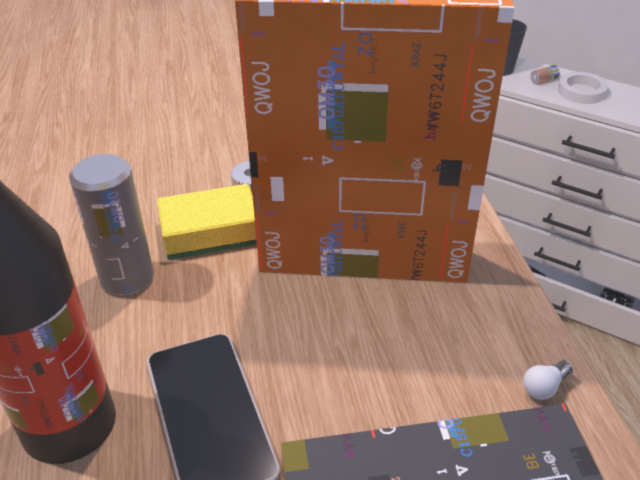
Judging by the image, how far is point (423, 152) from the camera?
2.018ft

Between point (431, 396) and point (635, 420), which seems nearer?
point (431, 396)

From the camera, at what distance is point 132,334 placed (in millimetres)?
665

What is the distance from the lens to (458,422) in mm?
576

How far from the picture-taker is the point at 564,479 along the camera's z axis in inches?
21.18

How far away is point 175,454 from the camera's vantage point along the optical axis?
1.841 feet

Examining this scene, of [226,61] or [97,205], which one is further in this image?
[226,61]

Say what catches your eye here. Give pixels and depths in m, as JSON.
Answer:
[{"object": "sponge", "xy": [207, 221], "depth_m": 0.733}, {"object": "can", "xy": [112, 223], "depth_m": 0.640}]

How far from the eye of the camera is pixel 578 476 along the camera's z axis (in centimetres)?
54.0

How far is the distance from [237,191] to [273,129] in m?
0.17

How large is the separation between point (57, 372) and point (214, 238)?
10.28 inches

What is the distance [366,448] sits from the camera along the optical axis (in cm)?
55.9

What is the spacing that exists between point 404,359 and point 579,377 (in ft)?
0.49

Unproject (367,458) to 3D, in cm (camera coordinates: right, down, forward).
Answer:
(3.6, 16.6, 55.3)

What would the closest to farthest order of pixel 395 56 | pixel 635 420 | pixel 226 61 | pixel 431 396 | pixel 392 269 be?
pixel 395 56 < pixel 431 396 < pixel 392 269 < pixel 226 61 < pixel 635 420

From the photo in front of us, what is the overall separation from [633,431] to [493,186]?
672mm

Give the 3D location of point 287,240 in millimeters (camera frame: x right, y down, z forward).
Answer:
(-31, 0, 694)

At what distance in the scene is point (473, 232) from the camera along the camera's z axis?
668mm
